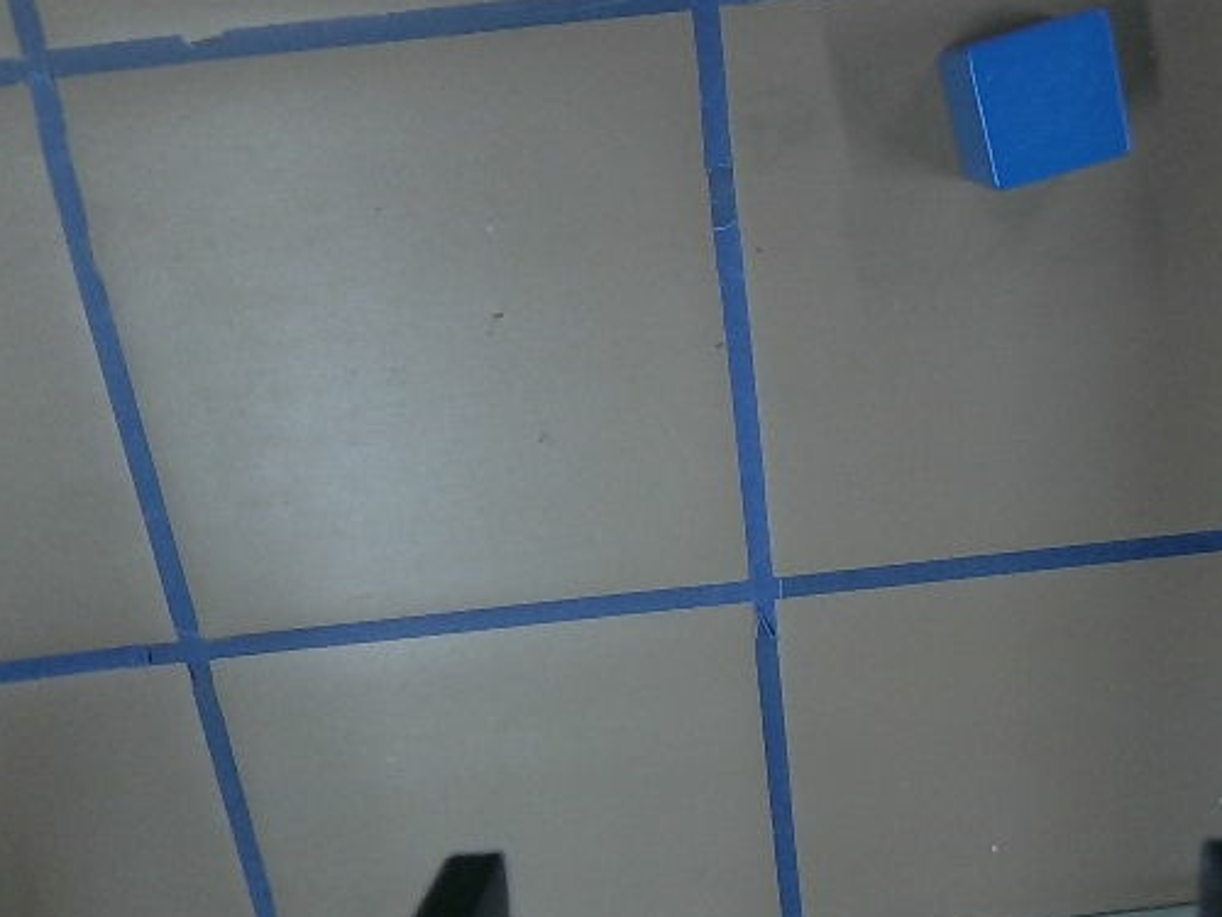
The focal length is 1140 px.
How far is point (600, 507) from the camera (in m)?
0.476
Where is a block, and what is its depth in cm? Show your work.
Location: (1037, 101)
Opposite edges: (1021, 29), (1055, 175)
Apparent size = √((1055 - 1021)² + (175 - 29)²) = 150 px
Real size ≈ 4.9 cm
Depth = focal length · real size / apparent size = 1140 · 4.9 / 150 = 37.2 cm
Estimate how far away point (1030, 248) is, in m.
0.452
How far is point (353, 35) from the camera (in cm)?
41.6
